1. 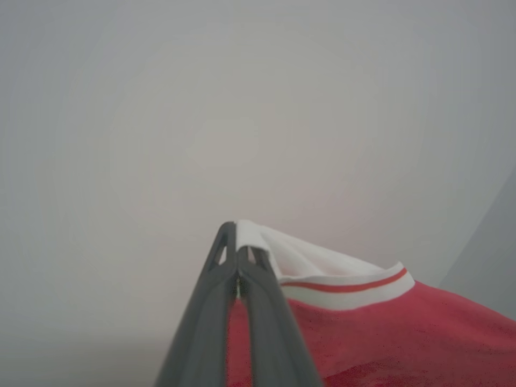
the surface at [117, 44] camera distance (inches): 10
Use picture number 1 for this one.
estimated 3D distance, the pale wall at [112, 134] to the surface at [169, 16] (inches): 5
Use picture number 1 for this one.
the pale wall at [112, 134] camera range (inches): 11
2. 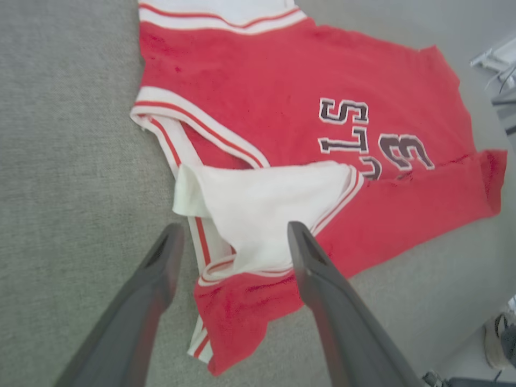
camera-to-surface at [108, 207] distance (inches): 6
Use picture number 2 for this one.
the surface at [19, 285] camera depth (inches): 5
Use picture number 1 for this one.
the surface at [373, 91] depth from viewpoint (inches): 14
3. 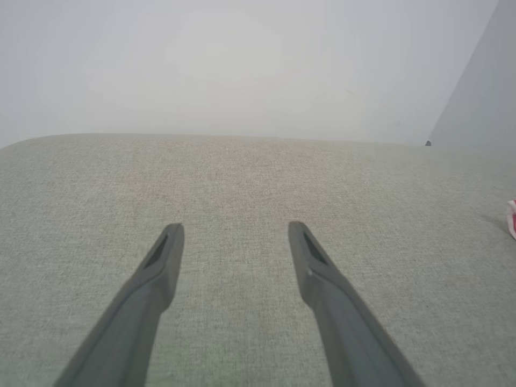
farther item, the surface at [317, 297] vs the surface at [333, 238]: surface at [333, 238]
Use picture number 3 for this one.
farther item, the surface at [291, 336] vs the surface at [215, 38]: surface at [215, 38]
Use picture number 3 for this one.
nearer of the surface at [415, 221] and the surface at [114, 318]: surface at [114, 318]
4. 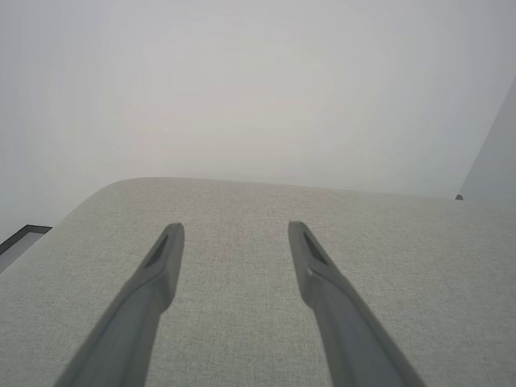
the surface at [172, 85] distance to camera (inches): 26
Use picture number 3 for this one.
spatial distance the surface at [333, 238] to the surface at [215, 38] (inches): 19
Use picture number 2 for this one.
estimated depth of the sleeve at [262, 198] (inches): 6
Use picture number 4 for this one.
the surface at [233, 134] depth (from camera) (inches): 28
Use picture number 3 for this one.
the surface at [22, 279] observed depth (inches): 7
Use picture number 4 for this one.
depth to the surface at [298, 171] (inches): 30
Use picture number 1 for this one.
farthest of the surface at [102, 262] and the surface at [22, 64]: surface at [102, 262]
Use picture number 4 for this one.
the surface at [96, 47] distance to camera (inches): 24
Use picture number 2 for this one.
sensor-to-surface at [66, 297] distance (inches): 5
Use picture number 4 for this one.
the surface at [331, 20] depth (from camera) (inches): 23
